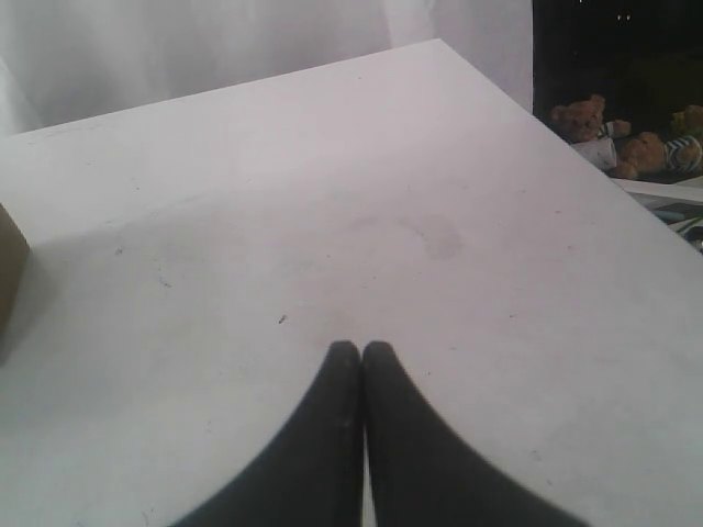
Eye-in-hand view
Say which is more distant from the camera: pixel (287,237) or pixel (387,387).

pixel (287,237)

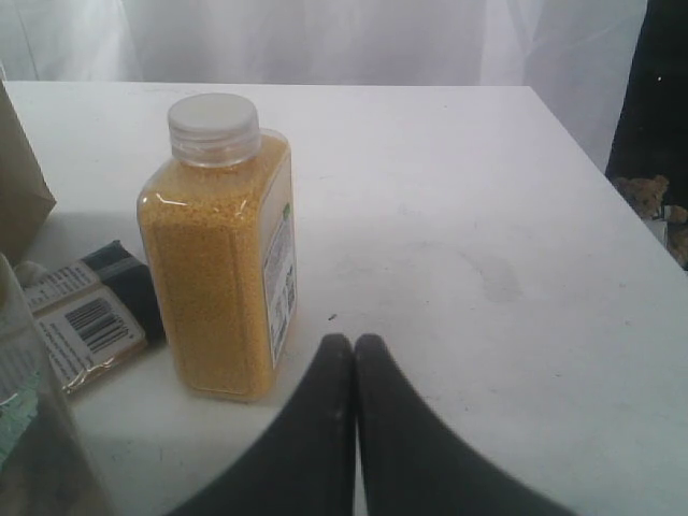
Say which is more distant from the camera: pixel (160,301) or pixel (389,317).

pixel (389,317)

